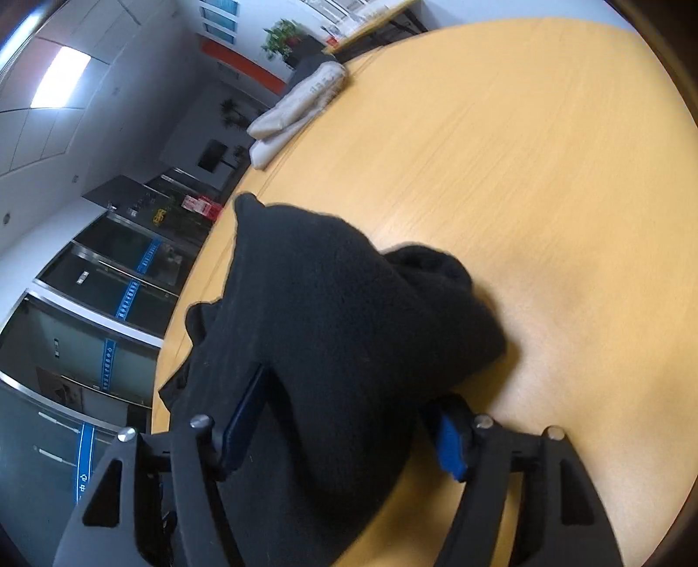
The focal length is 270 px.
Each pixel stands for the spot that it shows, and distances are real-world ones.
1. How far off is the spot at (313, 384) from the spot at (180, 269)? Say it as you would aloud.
Four hundred eighteen centimetres
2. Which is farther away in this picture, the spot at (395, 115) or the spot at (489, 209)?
The spot at (395, 115)
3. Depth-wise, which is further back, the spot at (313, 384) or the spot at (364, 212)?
The spot at (364, 212)
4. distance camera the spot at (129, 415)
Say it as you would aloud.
Two hundred two centimetres
